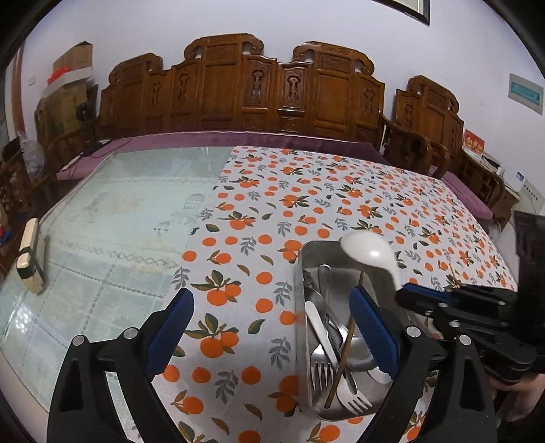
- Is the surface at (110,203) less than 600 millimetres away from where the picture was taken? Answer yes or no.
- yes
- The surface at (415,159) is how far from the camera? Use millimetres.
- 761 millimetres
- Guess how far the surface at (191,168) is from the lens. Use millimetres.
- 519 millimetres
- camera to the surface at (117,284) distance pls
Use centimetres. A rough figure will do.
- 25 centimetres
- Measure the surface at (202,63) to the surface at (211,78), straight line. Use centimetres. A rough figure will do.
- 14 centimetres
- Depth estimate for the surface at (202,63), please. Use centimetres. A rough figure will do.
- 96 centimetres
